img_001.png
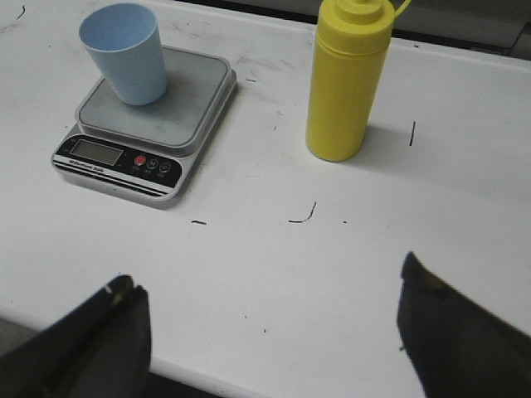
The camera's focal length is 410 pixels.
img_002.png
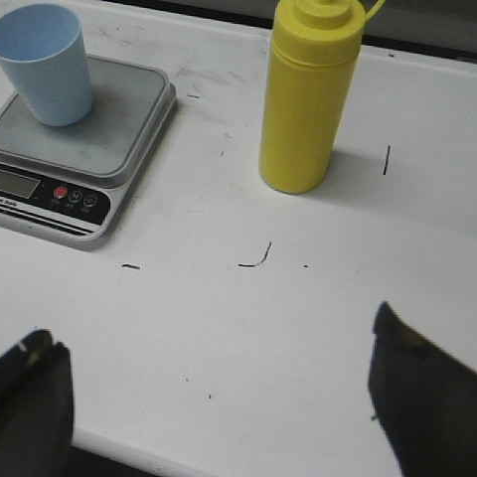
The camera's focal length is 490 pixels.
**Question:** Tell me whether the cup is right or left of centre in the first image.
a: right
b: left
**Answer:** b

